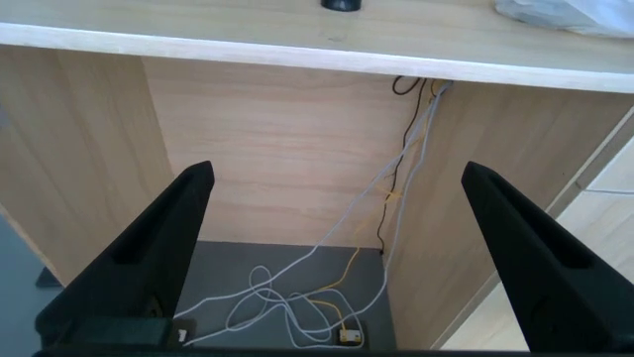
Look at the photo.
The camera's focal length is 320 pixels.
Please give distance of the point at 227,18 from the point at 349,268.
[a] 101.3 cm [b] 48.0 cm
[a] 101.3 cm
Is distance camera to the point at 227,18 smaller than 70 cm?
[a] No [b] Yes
[b] Yes
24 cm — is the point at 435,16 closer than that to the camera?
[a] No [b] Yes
[a] No
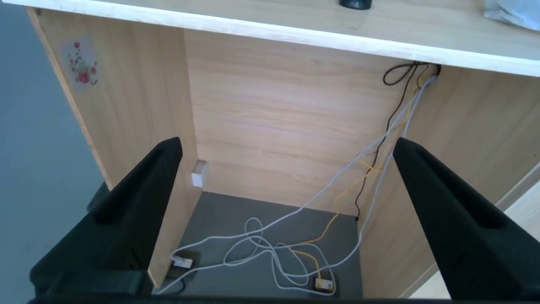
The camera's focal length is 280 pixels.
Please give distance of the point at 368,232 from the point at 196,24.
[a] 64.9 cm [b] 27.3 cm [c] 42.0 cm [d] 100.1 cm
[d] 100.1 cm
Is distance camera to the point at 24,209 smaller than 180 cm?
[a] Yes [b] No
[a] Yes
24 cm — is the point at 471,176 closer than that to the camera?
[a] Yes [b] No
[b] No
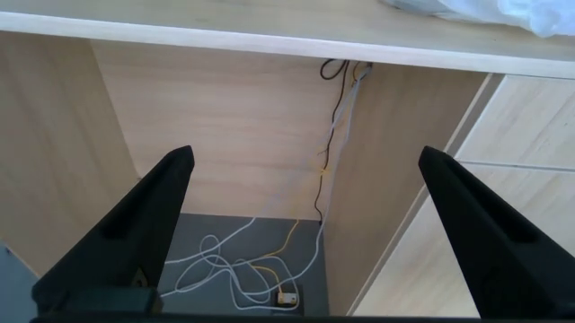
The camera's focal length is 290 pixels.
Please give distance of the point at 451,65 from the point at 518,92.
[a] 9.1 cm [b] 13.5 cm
[a] 9.1 cm
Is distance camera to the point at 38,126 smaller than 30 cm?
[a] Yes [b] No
[b] No
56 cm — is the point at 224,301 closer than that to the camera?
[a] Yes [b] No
[b] No
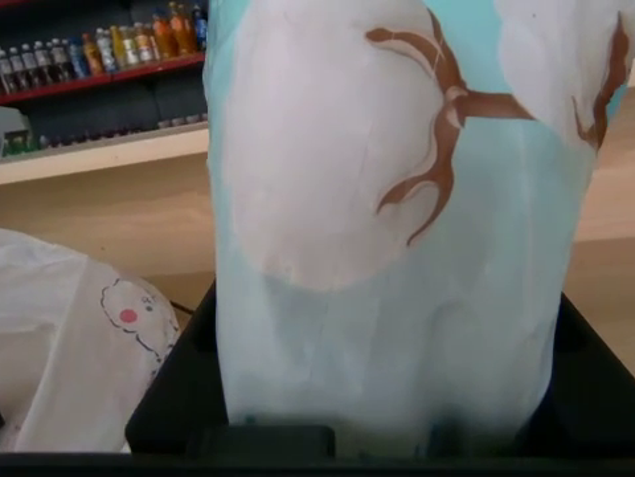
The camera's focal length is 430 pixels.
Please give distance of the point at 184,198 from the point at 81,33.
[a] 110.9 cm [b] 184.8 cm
[b] 184.8 cm
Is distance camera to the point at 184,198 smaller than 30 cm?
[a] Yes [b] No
[b] No
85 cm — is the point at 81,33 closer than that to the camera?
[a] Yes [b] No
[b] No
